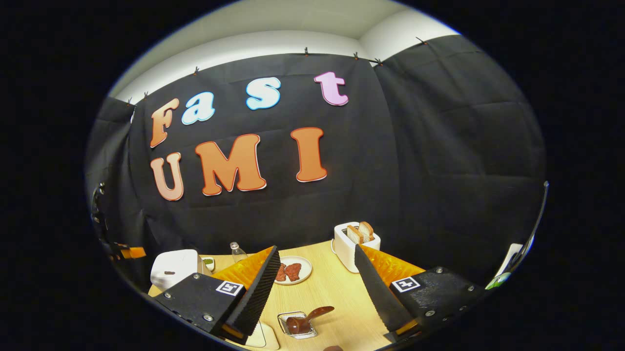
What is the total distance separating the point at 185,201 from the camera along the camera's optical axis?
0.653 m

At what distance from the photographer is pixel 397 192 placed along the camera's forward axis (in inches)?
35.34

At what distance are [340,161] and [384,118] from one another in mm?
439

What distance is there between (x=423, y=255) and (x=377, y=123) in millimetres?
946

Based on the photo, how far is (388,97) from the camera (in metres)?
0.797

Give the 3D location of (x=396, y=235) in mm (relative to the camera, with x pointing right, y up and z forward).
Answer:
(563, -435, 886)

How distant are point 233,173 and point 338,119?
638mm

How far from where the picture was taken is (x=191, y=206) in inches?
26.16

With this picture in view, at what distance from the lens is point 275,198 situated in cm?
76.7

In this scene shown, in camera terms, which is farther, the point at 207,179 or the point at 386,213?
the point at 386,213

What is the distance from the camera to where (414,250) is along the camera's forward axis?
0.703m

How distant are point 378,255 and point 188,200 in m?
0.934

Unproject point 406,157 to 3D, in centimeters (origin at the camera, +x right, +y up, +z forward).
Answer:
(53.5, 14.2, 77.8)

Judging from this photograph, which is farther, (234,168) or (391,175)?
(391,175)

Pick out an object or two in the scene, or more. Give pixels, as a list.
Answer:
- small holder [297,325]
- dark wooden spoon [312,314]
- cooker [173,268]

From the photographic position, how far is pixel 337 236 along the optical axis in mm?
570

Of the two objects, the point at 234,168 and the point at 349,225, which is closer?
the point at 349,225

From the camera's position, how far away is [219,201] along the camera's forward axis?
70.2 cm
